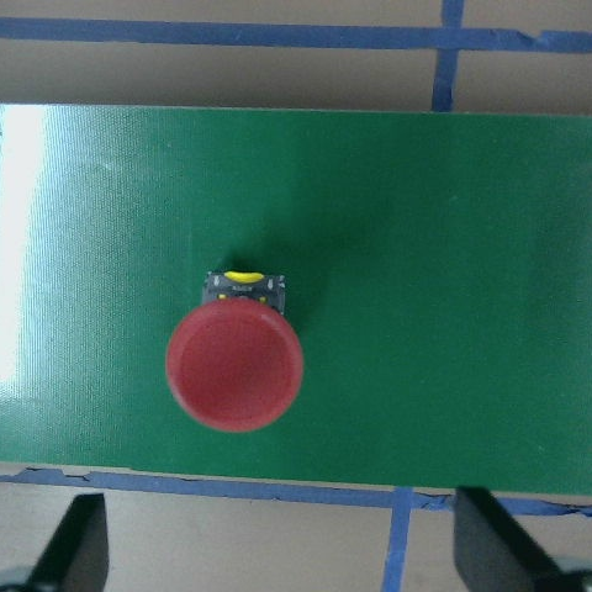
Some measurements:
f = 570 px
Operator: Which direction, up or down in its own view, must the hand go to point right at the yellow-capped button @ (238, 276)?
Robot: up
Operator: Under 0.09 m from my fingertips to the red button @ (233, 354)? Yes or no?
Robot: yes
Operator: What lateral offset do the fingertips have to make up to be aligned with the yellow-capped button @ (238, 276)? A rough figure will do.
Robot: left by 0.01 m
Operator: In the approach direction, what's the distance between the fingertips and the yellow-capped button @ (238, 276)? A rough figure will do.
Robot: 0.07 m
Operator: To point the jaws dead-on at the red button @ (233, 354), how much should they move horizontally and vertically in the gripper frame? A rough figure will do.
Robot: left by 0.01 m / up by 0.04 m
